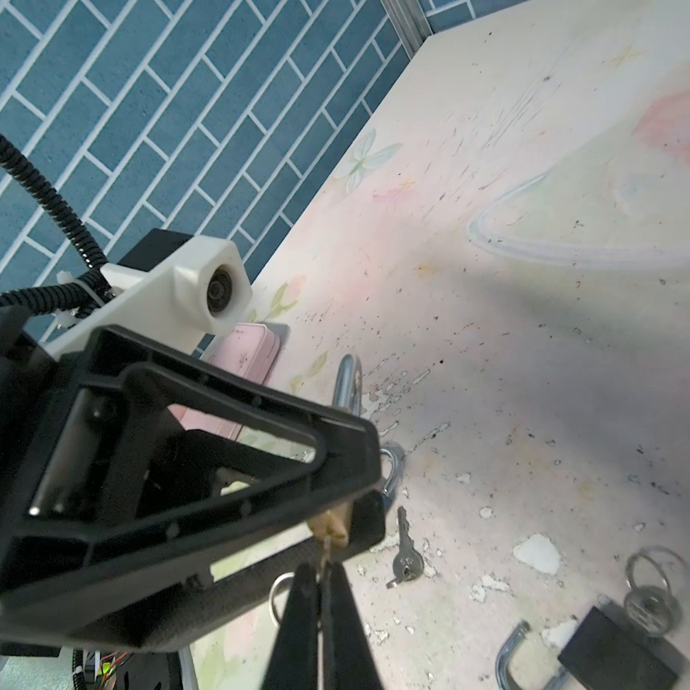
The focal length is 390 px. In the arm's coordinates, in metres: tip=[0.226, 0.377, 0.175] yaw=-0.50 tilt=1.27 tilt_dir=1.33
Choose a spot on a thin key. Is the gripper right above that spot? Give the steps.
Thin key: pixel (326, 548)
Going straight down, the gripper lands at: (311, 583)
Offset right in the image ≈ -0.007 m (as if seen from straight overhead; perspective puts the point's pixel right of the landing spot)
Offset up in the image ≈ 0.012 m
Image right, in the arm's axes = (cos(yaw), sin(yaw)) = (cos(-0.50), sin(-0.50)) = (0.878, -0.479)
Image up, in the arm's axes = (-sin(yaw), cos(yaw)) = (0.479, 0.878)
Move = offset right * image right + offset up * image up = -0.007 * (0.878, -0.479) + 0.012 * (0.479, 0.878) = (0.000, 0.014) m
Target = tip + move = (0.226, 0.377) + (0.000, 0.014) = (0.226, 0.391) m
Distance to move = sqrt(0.000^2 + 0.014^2) = 0.014 m
Lined up (within 0.02 m)? 0.014 < 0.02, so yes
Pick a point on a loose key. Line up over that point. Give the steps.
Loose key: pixel (405, 555)
Going straight down, the gripper lands at: (311, 583)
Offset right in the image ≈ -0.054 m (as if seen from straight overhead; perspective puts the point's pixel right of the landing spot)
Offset up in the image ≈ 0.051 m
Image right, in the arm's axes = (cos(yaw), sin(yaw)) = (cos(-0.50), sin(-0.50)) = (0.878, -0.479)
Image up, in the arm's axes = (-sin(yaw), cos(yaw)) = (0.479, 0.878)
Move = offset right * image right + offset up * image up = -0.054 * (0.878, -0.479) + 0.051 * (0.479, 0.878) = (-0.023, 0.071) m
Target = tip + move = (0.226, 0.377) + (-0.023, 0.071) = (0.203, 0.448) m
Distance to move = sqrt((-0.023)^2 + 0.071^2) = 0.075 m
Lined up to begin with (within 0.02 m)? 0.075 >= 0.02, so no
